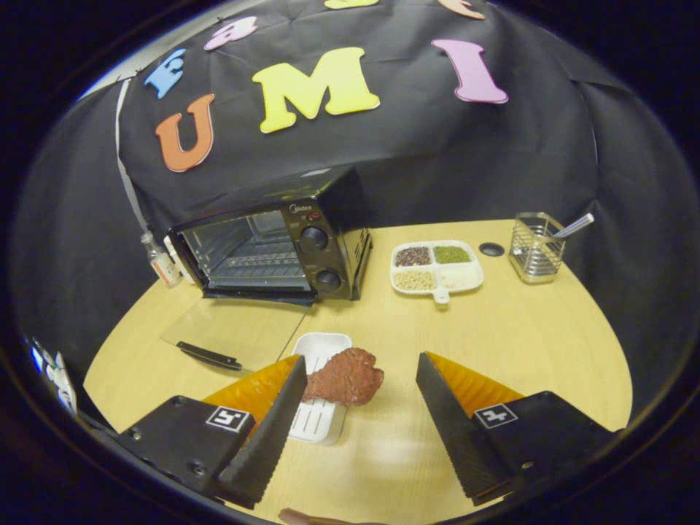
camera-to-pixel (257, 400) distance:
8.5 cm
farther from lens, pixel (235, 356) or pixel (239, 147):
pixel (239, 147)
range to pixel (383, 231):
60.4 cm
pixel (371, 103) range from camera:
47.0 cm
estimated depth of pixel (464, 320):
29.4 cm
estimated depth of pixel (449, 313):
31.3 cm
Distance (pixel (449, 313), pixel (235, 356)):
33.7 cm
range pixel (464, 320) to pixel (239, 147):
75.6 cm
